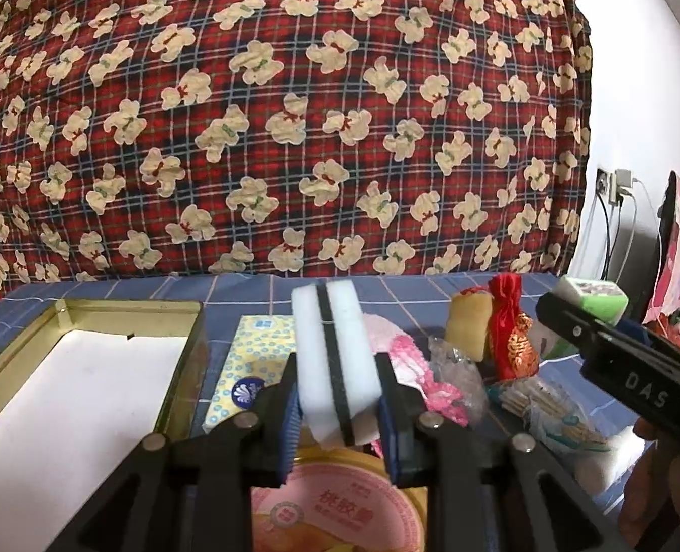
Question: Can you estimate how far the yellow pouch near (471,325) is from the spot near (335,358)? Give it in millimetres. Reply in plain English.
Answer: Estimated: 210 millimetres.

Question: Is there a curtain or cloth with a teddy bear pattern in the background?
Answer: Yes, there is

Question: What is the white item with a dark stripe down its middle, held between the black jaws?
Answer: A white block, possibly a sponge

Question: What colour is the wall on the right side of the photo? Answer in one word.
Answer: White

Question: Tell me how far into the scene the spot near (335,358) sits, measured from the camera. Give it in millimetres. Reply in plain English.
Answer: I'd say 102 millimetres.

